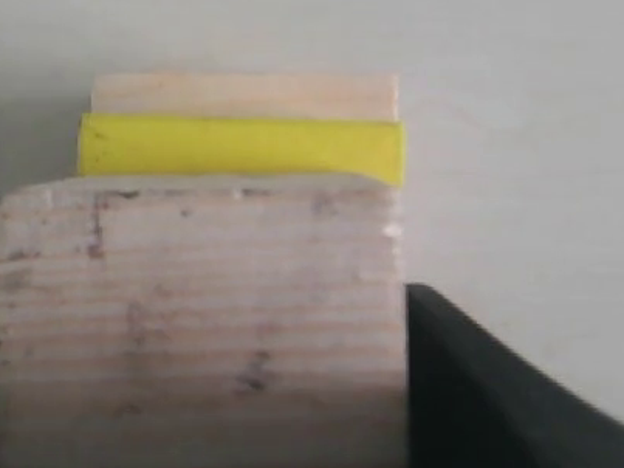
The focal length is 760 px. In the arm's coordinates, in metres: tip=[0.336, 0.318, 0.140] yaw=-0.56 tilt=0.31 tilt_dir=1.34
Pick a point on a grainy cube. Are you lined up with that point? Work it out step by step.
Grainy cube: pixel (197, 351)
Where the gripper would land: (211, 347)
Offset right in the image ≈ 0.001 m
Offset up in the image ≈ 0.009 m
Image right, in the arm's axes = (cos(yaw), sin(yaw)) = (cos(-0.56), sin(-0.56)) = (0.847, -0.531)
Image up, in the arm's axes = (-sin(yaw), cos(yaw)) = (0.531, 0.847)
Move = offset right × image right + offset up × image up = 0.001 × (0.847, -0.531) + 0.009 × (0.531, 0.847) = (0.006, 0.007) m
Target = tip + move = (0.336, 0.318) + (0.006, 0.007) = (0.342, 0.325) m
Distance to move = √(0.006² + 0.007²) = 0.009 m
Lined up (within 0.02 m)? 0.009 < 0.02, so yes
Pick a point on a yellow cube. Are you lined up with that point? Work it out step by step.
Yellow cube: pixel (239, 144)
Where the gripper would land: (211, 347)
Offset right in the image ≈ 0.003 m
Offset up in the image ≈ 0.030 m
Image right, in the arm's axes = (cos(yaw), sin(yaw)) = (cos(-0.56), sin(-0.56)) = (0.847, -0.531)
Image up, in the arm's axes = (-sin(yaw), cos(yaw)) = (0.531, 0.847)
Move = offset right × image right + offset up × image up = 0.003 × (0.847, -0.531) + 0.030 × (0.531, 0.847) = (0.018, 0.024) m
Target = tip + move = (0.336, 0.318) + (0.018, 0.024) = (0.354, 0.342) m
Distance to move = √(0.018² + 0.024²) = 0.030 m
Lined up (within 0.02 m)? 0.030 ≥ 0.02, so no
